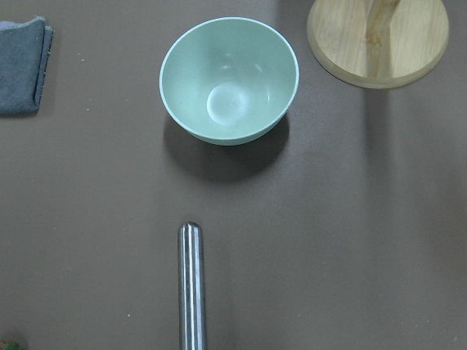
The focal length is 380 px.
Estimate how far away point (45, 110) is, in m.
0.441
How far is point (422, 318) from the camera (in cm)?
33.7
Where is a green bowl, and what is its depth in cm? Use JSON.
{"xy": [229, 74], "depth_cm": 41.3}
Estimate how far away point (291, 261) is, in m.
0.364
